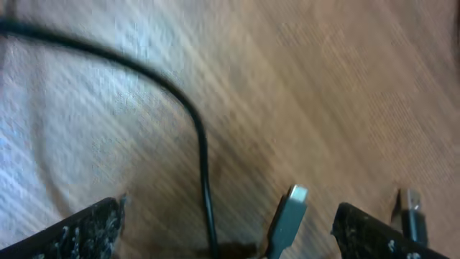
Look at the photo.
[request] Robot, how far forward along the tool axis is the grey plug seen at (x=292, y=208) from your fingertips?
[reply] 0.020 m.
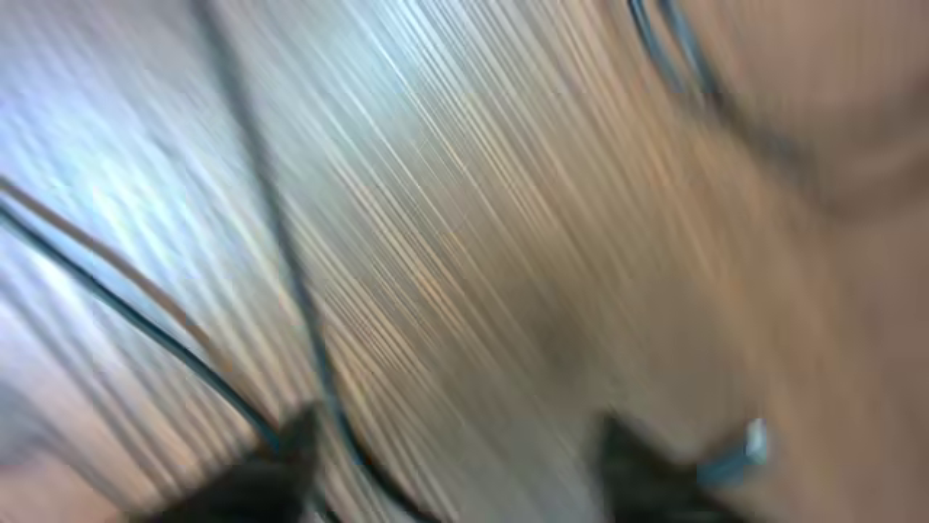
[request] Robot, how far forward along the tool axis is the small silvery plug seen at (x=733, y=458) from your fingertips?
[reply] 0.061 m.
